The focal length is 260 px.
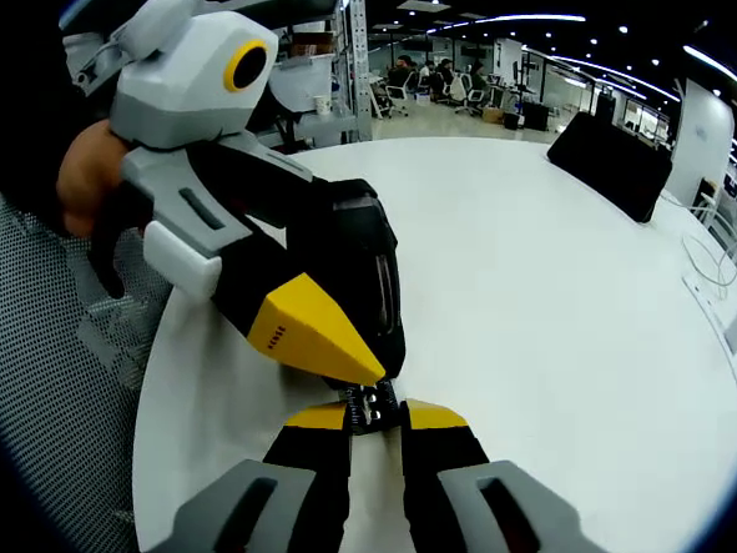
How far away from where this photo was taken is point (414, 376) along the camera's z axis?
134 mm

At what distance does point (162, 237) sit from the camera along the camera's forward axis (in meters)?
0.07

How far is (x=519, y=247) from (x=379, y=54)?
18.337 ft

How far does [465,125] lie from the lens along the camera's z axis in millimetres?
3151

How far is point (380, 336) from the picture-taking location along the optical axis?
0.11 meters

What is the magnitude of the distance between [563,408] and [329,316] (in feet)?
0.45

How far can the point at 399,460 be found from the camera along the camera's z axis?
0.335ft

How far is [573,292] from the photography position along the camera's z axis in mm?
163

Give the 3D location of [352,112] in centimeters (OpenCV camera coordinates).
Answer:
(-6.1, -61.1, 85.3)

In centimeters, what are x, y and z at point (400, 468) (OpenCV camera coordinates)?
(1.5, 8.9, 9.9)

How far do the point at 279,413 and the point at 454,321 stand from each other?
0.379 feet

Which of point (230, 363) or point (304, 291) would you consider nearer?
point (304, 291)

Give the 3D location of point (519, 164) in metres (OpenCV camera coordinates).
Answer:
(0.245, -0.183, 0.352)

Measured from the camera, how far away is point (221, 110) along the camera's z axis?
0.317 feet

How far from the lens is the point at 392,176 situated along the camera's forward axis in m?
0.31

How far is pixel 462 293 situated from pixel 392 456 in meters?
0.11

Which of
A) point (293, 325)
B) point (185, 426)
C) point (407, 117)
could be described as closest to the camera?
point (293, 325)

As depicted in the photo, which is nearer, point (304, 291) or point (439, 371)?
point (304, 291)

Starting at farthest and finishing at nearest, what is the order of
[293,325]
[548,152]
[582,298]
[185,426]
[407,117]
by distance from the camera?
1. [407,117]
2. [548,152]
3. [582,298]
4. [185,426]
5. [293,325]

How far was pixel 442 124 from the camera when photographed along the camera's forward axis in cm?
316.2

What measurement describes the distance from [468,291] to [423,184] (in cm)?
16.9

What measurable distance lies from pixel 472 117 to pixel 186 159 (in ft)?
15.23

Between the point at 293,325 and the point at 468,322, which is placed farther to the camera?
the point at 468,322
